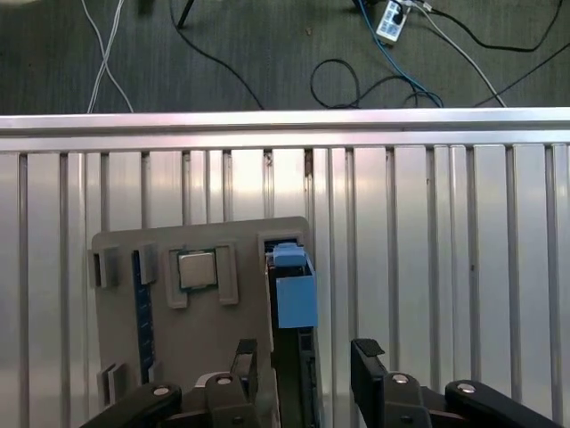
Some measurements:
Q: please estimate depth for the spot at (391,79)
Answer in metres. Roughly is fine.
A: 1.20 metres.
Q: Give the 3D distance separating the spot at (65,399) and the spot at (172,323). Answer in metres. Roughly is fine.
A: 0.13 metres.
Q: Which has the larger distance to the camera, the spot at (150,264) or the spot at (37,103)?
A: The spot at (37,103).
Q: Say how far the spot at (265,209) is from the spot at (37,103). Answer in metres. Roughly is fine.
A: 1.24 metres.
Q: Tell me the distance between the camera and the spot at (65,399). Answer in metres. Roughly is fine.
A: 0.34 metres.
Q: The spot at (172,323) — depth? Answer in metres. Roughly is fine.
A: 0.33 metres.
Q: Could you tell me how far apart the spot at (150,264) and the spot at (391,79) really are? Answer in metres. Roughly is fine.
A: 1.13 metres.
